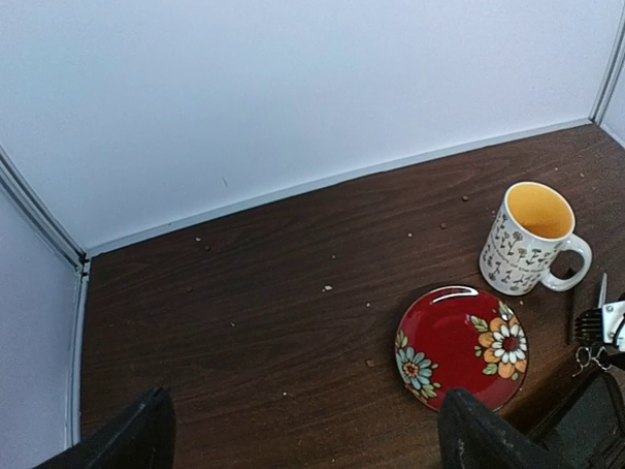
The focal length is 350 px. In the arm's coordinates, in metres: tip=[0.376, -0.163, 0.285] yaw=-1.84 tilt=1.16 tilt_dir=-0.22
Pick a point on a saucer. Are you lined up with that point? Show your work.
Saucer: pixel (461, 339)
Where the gripper would land if lowered straight down: (340, 465)
Gap right in the image ≈ 0.145 m
Gap up in the image ≈ 0.125 m
Image right, in the arm's axes = (cos(yaw), sin(yaw)) = (cos(-1.84), sin(-1.84)) = (-0.266, -0.964)
Image up, in the arm's axes = (-sin(yaw), cos(yaw)) = (0.964, -0.266)
Move = gap right * image right + gap up * image up = 0.145 * (-0.266, -0.964) + 0.125 * (0.964, -0.266) = (0.082, -0.173) m
Target = tip + move = (0.376, -0.163) + (0.082, -0.173) = (0.458, -0.336) m
Length of the move = sqrt(0.082^2 + (-0.173)^2) = 0.191 m
Lined up (within 0.02 m)? 0.191 >= 0.02, so no
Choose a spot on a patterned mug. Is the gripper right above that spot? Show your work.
Patterned mug: pixel (514, 237)
Where the gripper would land if lowered straight down: (340, 465)
Gap right in the image ≈ 0.201 m
Gap up in the image ≈ 0.190 m
Image right, in the arm's axes = (cos(yaw), sin(yaw)) = (cos(-1.84), sin(-1.84)) = (-0.266, -0.964)
Image up, in the arm's axes = (-sin(yaw), cos(yaw)) = (0.964, -0.266)
Move = gap right * image right + gap up * image up = 0.201 * (-0.266, -0.964) + 0.190 * (0.964, -0.266) = (0.130, -0.244) m
Target = tip + move = (0.376, -0.163) + (0.130, -0.244) = (0.506, -0.407) m
Length of the move = sqrt(0.130^2 + (-0.244)^2) = 0.276 m
Lined up (within 0.02 m)? 0.276 >= 0.02, so no
